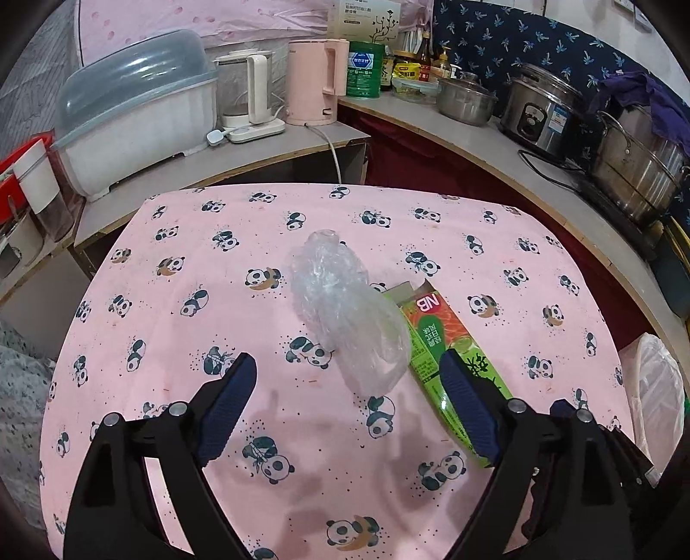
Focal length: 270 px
How much is the distance from the spot at (240, 111) to the spot at (330, 459) (cm)? Answer: approximately 67.2 cm
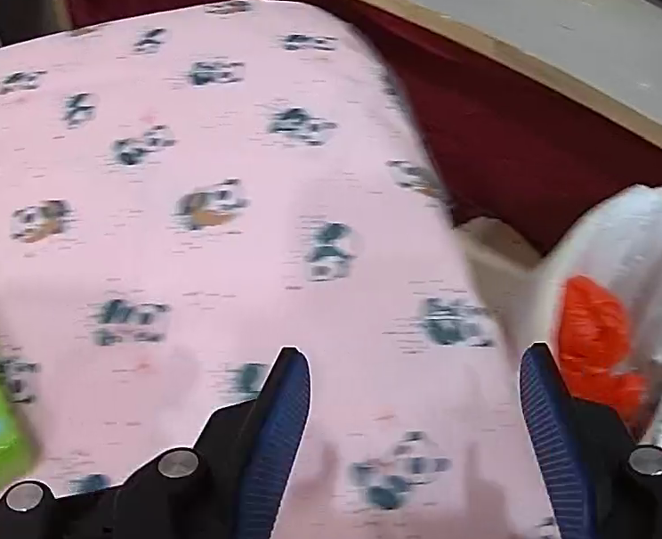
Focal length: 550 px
How much is the distance from the spot at (136, 179) to the spot at (10, 30) (cm)? Answer: approximately 50.8 cm
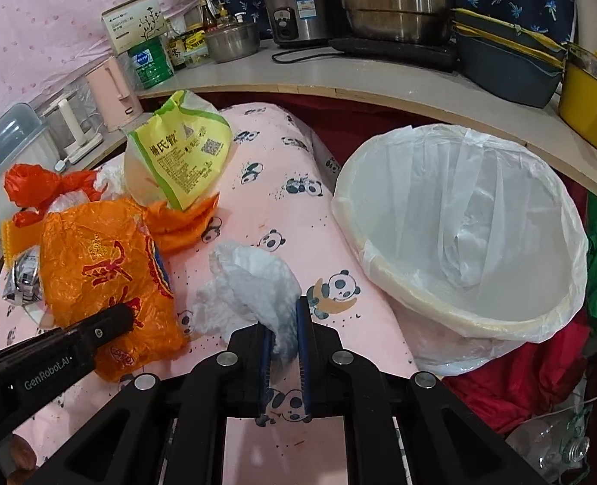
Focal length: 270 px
How much is the distance from the spot at (332, 166) to the spot at (370, 257) (cm)? Answer: approximately 43.2 cm
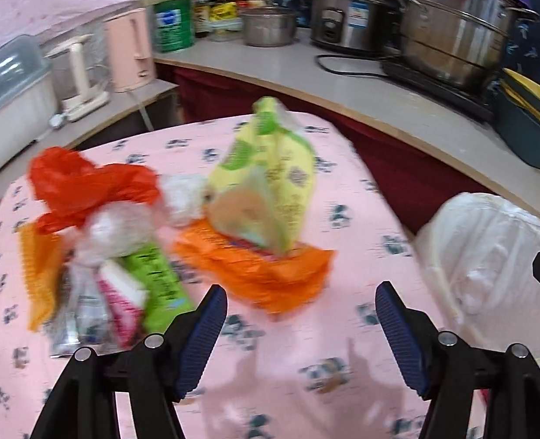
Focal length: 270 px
How much is the distance from the spot at (528, 186) to the spot at (349, 257) (cm)? Answer: approximately 37.0 cm
